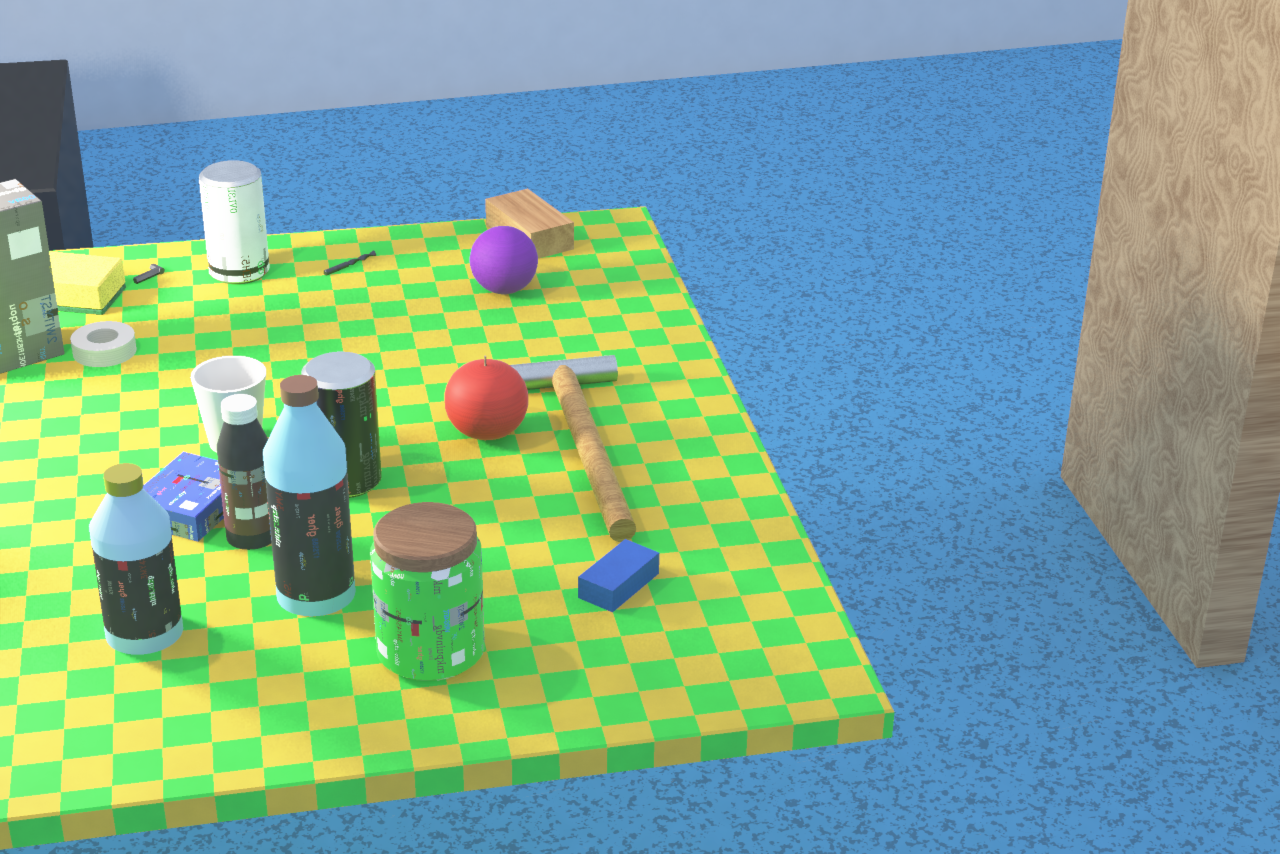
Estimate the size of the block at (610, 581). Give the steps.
Actual span ≈ 7.6 cm
Opposite edges: (586, 601), (651, 549)
Span in pixels = sqrt((651 - 586)^2 + (601 - 549)^2) = 83 px
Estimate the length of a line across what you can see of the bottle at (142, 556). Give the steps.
Actual span ≈ 6.2 cm
Opposite edges: (94, 563), (173, 553)
Span in pixels = sqrt((173 - 94)^2 + (563 - 553)^2) = 80 px
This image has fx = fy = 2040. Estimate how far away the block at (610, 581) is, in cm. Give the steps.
Distance = focal length * actual span / span in pixels = 2040 * 7.6 / 83 = 186.8 cm
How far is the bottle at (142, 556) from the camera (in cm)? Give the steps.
Distance = focal length * actual span / span in pixels = 2040 * 6.2 / 80 = 158.1 cm
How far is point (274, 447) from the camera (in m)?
1.655
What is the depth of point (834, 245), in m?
4.220
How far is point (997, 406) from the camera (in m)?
3.664
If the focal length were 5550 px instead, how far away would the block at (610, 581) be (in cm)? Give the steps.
Distance = focal length * actual span / span in pixels = 5550 * 7.6 / 83 = 508.2 cm
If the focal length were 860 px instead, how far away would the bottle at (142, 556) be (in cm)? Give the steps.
Distance = focal length * actual span / span in pixels = 860 * 6.2 / 80 = 66.7 cm
